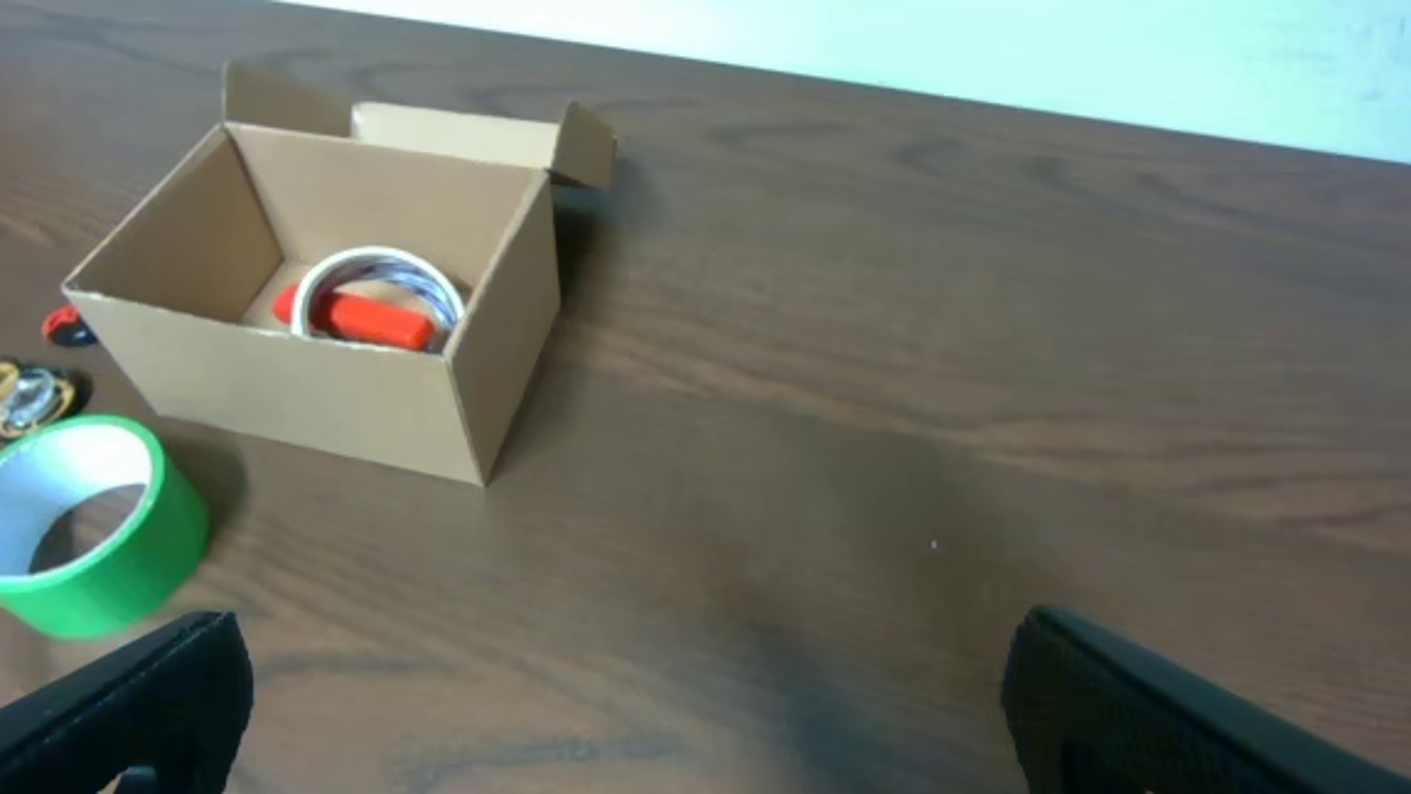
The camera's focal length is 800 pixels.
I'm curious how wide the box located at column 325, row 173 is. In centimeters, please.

21.8 cm.

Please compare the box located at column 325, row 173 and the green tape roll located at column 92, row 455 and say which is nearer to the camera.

The green tape roll.

